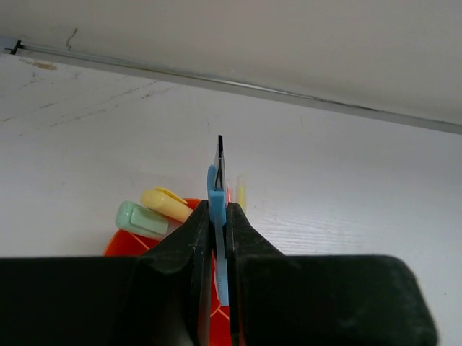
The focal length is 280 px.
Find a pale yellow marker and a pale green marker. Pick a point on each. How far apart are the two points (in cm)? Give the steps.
Pale yellow marker: at (167, 204), depth ≈ 22.2 cm
Pale green marker: at (140, 220), depth ≈ 22.8 cm
Difference across the image ≈ 2.7 cm
Depth difference = 22.8 - 22.2 = 0.6 cm
Straight-line distance = sqrt(difference across the image^2 + depth difference^2) = sqrt(2.7^2 + 0.6^2) = 2.8 cm
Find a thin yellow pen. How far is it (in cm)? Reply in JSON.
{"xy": [241, 194], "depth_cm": 37.4}
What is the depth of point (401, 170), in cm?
44.7
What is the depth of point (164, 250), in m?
0.084
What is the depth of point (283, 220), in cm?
37.5
